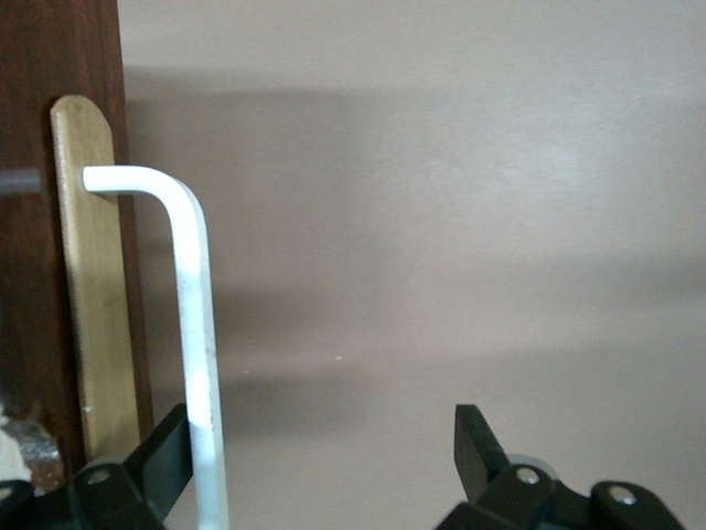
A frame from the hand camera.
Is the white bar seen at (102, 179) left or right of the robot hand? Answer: It's left for the white bar seen at (102, 179).
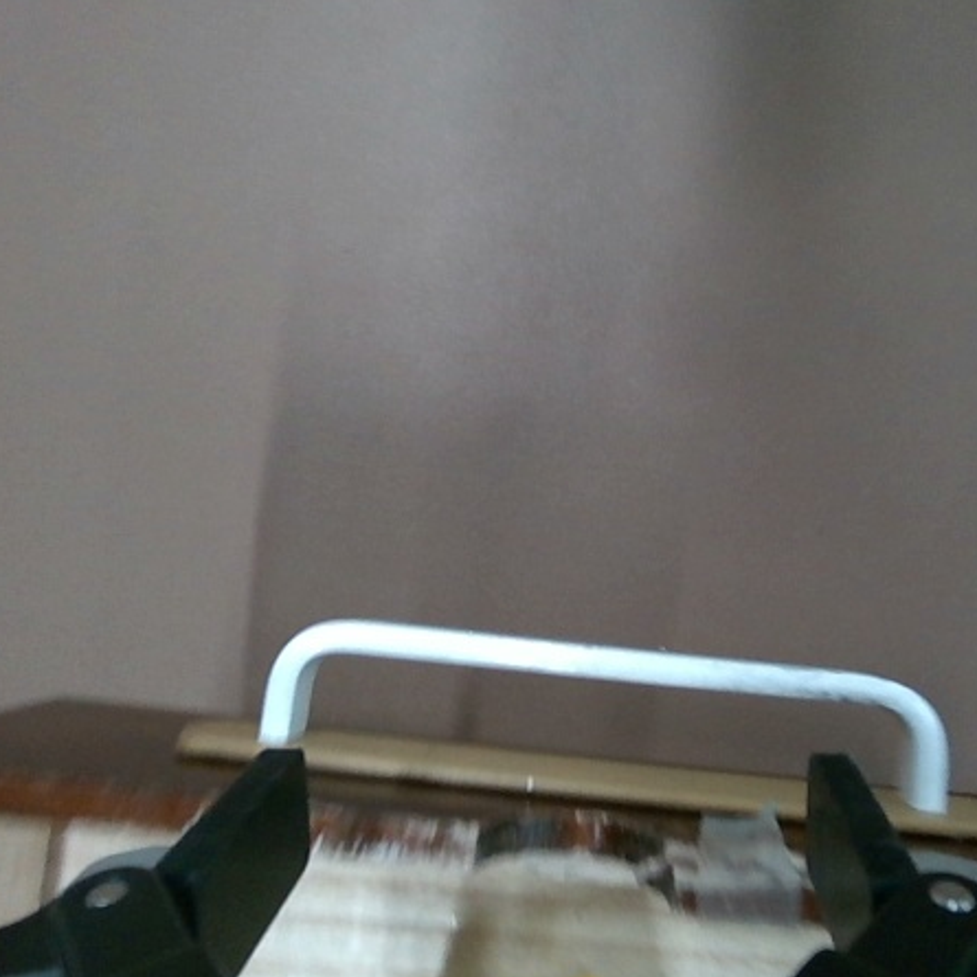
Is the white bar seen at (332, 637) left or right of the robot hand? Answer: It's left for the white bar seen at (332, 637).
